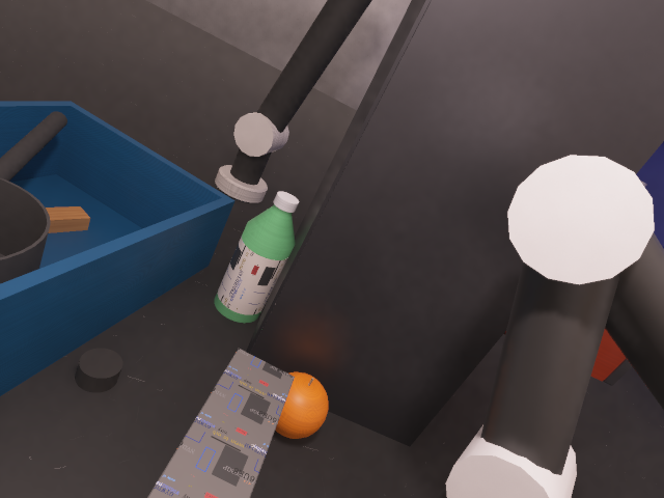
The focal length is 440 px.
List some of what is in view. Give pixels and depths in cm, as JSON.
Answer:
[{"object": "block", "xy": [67, 219], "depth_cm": 58.1}, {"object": "bottle", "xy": [257, 261], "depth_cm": 55.8}]

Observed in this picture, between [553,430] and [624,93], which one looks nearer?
[553,430]

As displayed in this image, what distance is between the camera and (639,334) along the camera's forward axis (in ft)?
0.967

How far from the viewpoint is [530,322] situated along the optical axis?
0.287 meters

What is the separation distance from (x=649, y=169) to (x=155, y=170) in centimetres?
145.5

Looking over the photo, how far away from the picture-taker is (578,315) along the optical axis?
27.1 centimetres

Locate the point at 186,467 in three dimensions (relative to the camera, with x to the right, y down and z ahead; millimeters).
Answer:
(-99, 149, 297)

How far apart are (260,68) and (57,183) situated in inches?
83.82

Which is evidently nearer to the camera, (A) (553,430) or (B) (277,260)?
(A) (553,430)

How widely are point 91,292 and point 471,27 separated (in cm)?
41.5

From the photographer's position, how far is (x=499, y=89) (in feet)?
1.218

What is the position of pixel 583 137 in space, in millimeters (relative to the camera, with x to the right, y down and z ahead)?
(220, -98, 381)

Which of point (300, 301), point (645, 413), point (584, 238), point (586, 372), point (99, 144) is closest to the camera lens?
point (584, 238)

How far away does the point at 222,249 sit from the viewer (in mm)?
738

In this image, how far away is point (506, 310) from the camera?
45.9 centimetres

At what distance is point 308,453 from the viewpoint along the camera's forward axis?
47.4cm

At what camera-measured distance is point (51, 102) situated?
62.6 cm

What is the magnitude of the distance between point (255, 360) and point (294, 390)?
0.231 ft
